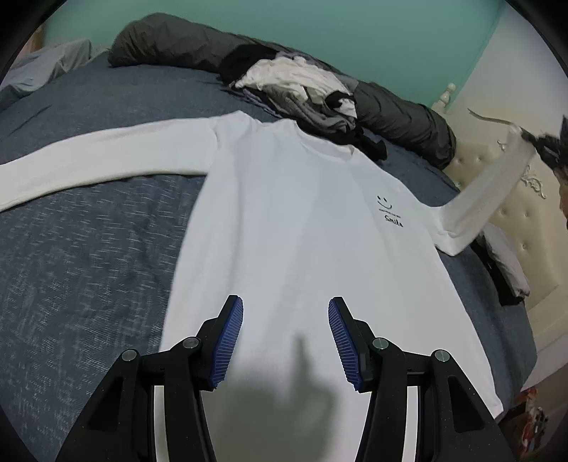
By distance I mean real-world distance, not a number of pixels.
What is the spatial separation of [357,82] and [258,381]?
98.1 centimetres

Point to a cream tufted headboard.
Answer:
(511,220)

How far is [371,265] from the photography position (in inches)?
10.72

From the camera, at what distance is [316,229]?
269 millimetres

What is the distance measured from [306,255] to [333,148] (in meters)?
0.374

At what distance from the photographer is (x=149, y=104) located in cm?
32.6

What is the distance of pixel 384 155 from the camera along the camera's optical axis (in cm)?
57.3

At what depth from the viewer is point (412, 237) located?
14.80 inches

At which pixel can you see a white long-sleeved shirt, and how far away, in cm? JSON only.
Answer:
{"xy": [302, 220], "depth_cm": 26.8}

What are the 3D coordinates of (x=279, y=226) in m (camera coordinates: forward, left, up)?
(0.247, 0.006, 0.019)

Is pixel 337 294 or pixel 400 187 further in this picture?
pixel 400 187

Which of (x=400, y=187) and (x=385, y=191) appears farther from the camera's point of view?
(x=400, y=187)

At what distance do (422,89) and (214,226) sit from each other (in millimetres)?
1444

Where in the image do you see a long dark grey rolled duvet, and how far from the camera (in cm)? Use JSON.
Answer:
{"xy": [401, 117], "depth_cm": 80.5}

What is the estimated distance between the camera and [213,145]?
0.286 metres

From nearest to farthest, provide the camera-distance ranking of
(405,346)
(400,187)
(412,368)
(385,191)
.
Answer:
(412,368) → (405,346) → (385,191) → (400,187)

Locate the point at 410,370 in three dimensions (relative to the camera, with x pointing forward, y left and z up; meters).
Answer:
(0.061, -0.046, -0.046)

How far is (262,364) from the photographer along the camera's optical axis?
15.2cm

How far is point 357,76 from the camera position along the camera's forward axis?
2.834 ft

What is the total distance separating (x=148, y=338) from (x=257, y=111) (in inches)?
20.91
